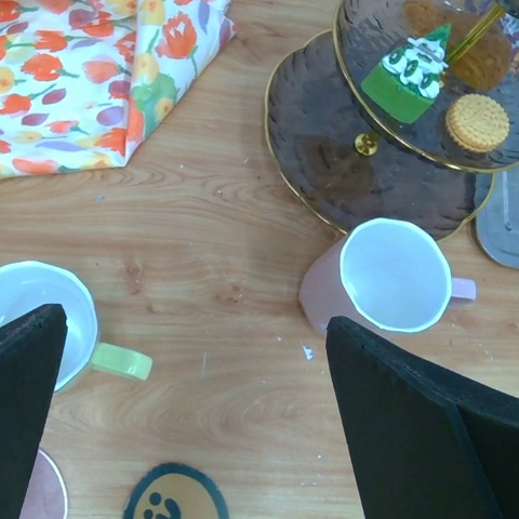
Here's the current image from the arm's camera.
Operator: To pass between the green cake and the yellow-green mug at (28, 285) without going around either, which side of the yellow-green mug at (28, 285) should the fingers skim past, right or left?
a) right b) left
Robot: a
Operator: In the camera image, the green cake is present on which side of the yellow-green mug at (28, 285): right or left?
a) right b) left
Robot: a
